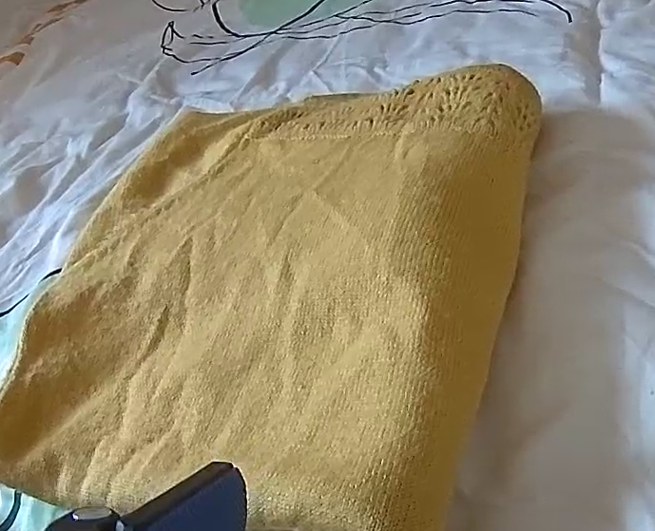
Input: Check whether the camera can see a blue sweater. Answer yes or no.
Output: No.
Input: I want to know how far the spot at pixel (577,277) is from the camera. [m]
Output: 0.229
Input: How far is the spot at pixel (67,211) from me, looking through this camera? [m]
Output: 0.401
